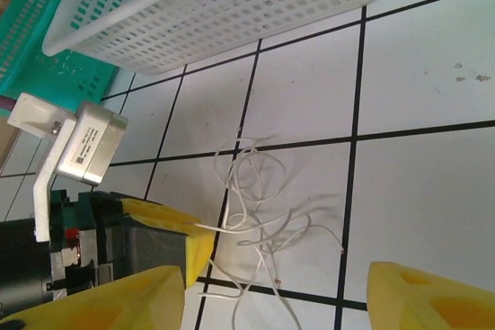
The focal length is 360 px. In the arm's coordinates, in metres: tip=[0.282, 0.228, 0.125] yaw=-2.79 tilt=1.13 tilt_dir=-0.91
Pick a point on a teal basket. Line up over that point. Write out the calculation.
Teal basket: at (15, 67)
Going straight down, the gripper lands at: (401, 325)
Error right in the image ≈ -0.292 m
Error up in the image ≈ 0.241 m
Image right, in the arm's axes = (cos(yaw), sin(yaw)) = (cos(-2.79), sin(-2.79)) = (-0.939, -0.344)
Image up, in the arm's axes = (-sin(yaw), cos(yaw)) = (0.344, -0.939)
Move = error right * image right + error up * image up = -0.292 * (-0.939, -0.344) + 0.241 * (0.344, -0.939) = (0.357, -0.126) m
New position = tip + move = (0.282, 0.228) + (0.357, -0.126) = (0.639, 0.102) m
Length of the move = sqrt(0.357^2 + (-0.126)^2) = 0.379 m
Lined up before the move (within 0.02 m)? 0.379 >= 0.02, so no
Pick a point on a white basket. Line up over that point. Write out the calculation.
White basket: at (154, 2)
Going straight down, the gripper lands at: (401, 325)
Error right in the image ≈ -0.094 m
Error up in the image ≈ 0.201 m
Image right, in the arm's axes = (cos(yaw), sin(yaw)) = (cos(-2.79), sin(-2.79)) = (-0.939, -0.344)
Image up, in the arm's axes = (-sin(yaw), cos(yaw)) = (0.344, -0.939)
Move = error right * image right + error up * image up = -0.094 * (-0.939, -0.344) + 0.201 * (0.344, -0.939) = (0.157, -0.156) m
New position = tip + move = (0.282, 0.228) + (0.157, -0.156) = (0.439, 0.072) m
Length of the move = sqrt(0.157^2 + (-0.156)^2) = 0.221 m
Lined up before the move (within 0.02 m)? 0.221 >= 0.02, so no
